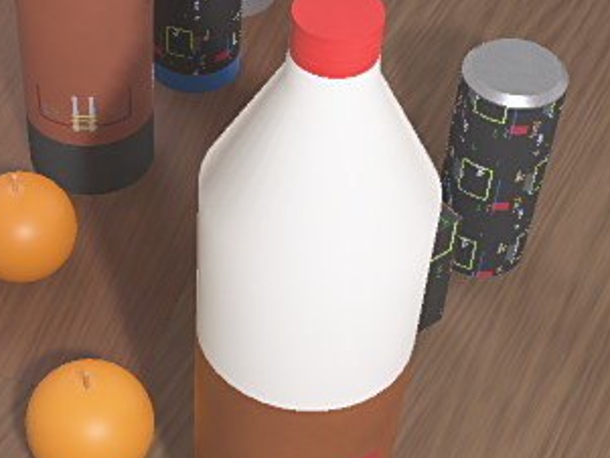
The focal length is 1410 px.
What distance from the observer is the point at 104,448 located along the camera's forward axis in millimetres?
654

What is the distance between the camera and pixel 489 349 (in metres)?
0.770

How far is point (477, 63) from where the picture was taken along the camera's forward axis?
72.4 cm

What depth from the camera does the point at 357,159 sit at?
0.474 metres

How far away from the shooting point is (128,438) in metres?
0.660

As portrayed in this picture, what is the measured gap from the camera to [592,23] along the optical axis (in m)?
0.973

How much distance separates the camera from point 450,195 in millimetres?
770
